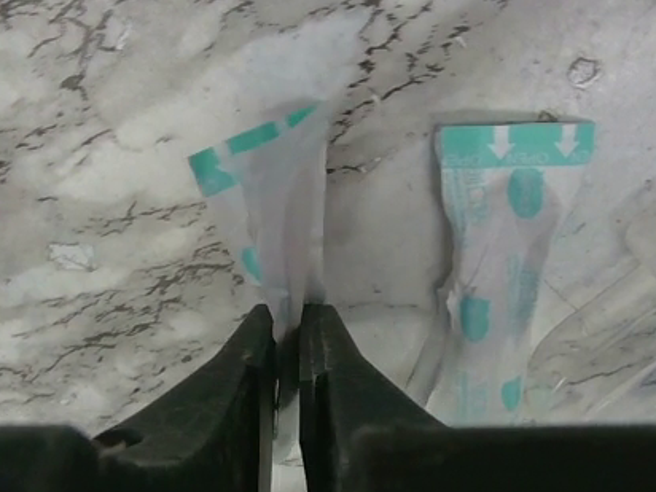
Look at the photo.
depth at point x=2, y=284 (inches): 6
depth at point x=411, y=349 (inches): 6
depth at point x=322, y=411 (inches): 4
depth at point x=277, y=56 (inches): 5
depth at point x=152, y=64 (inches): 5
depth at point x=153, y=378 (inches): 7
